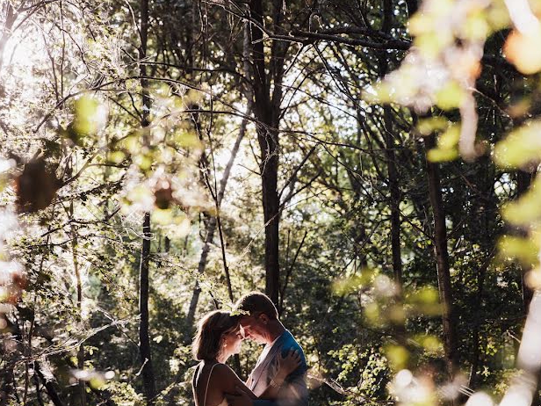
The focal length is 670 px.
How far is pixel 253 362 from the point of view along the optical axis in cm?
971

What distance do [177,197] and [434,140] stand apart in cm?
165

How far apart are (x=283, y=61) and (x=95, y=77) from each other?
8.57 ft

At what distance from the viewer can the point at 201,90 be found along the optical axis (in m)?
2.81

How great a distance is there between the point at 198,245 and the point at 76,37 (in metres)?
20.6

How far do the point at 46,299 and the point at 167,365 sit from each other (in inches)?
341

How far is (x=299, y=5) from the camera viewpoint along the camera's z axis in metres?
8.82

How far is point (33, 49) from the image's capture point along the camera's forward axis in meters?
5.12

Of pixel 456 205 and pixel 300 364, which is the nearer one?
pixel 300 364

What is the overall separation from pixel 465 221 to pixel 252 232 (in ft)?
19.0

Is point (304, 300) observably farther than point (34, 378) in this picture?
Yes

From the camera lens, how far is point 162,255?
435cm

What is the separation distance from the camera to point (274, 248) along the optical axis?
6062mm

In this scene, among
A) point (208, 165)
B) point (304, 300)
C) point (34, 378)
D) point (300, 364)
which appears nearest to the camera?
point (300, 364)

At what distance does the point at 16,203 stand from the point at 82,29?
1547 millimetres

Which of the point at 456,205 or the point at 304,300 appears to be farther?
the point at 304,300

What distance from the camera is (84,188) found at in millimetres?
4344

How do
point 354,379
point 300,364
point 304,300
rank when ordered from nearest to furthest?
point 300,364, point 354,379, point 304,300

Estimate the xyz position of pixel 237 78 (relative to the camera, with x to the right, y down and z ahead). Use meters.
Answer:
(-0.40, -1.51, 8.09)

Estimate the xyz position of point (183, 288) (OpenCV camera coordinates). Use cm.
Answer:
(-120, 119, 923)

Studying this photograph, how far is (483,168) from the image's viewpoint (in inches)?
341

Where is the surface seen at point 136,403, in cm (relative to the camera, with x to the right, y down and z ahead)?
(-143, 214, 709)

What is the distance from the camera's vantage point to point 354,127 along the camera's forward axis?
14.5 metres
